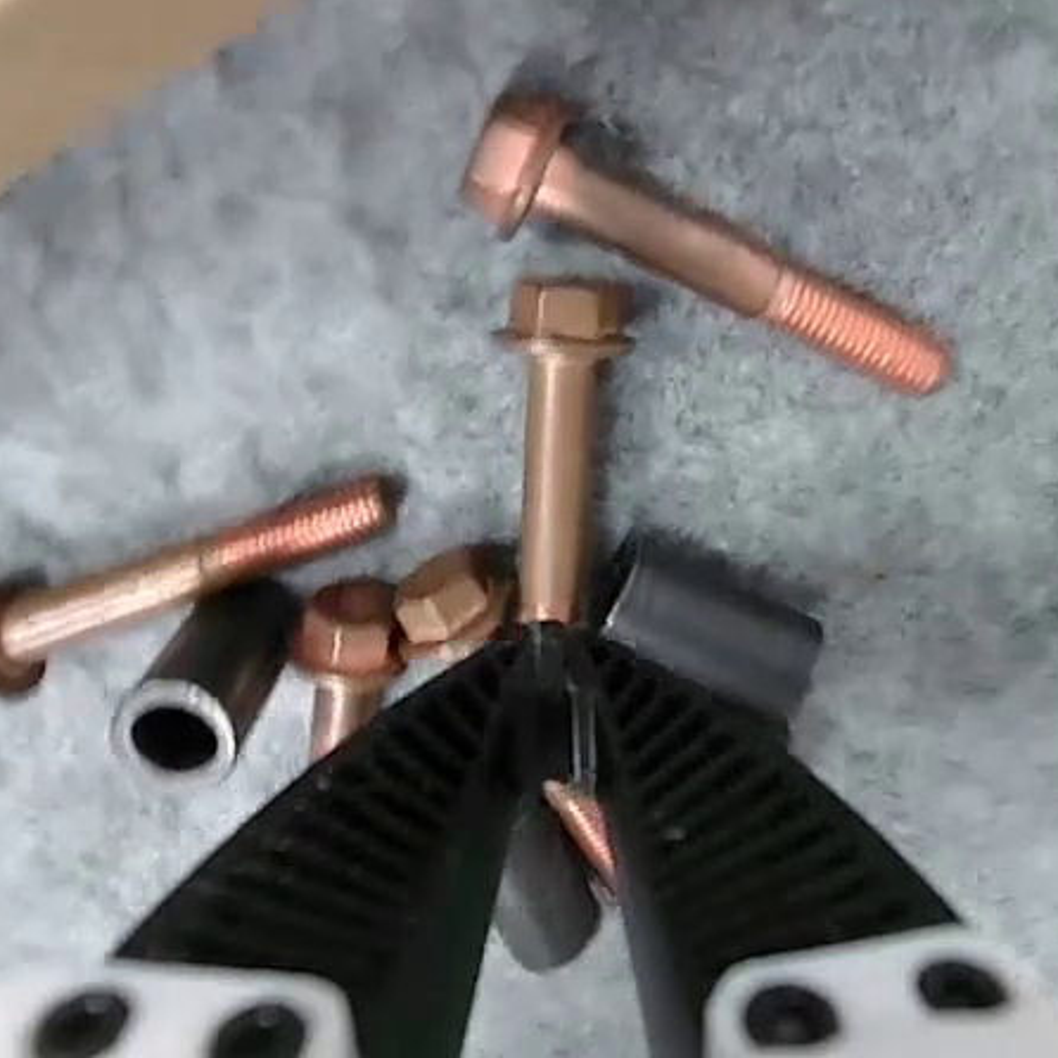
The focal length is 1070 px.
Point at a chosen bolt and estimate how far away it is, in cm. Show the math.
Pixel: (342, 644)
Edge pixels: (303, 671), (402, 660)
Span in the image = sqrt((402 - 303)^2 + (671 - 660)^2) = 100 px
Actual span: about 1.6 cm
Distance from the camera = focal length * actual span / span in the image = 1070 * 1.6 / 100 = 17.1 cm
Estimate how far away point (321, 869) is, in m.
0.087
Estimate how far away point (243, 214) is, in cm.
15.9
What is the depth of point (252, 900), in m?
0.084
